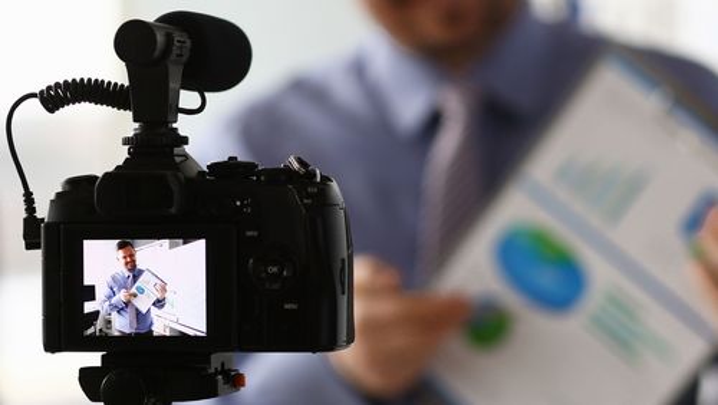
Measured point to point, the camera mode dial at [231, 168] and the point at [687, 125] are 56.5 centimeters apart.
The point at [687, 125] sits 149.4 centimeters from the camera.
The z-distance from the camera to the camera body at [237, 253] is 100.1 centimeters.
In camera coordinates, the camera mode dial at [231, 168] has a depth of 101.0 centimeters.
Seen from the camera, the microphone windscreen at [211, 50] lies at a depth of 102.8 centimeters.
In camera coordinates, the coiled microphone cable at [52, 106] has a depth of 102.1 centimeters.
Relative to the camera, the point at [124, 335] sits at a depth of 100.2 centimeters.
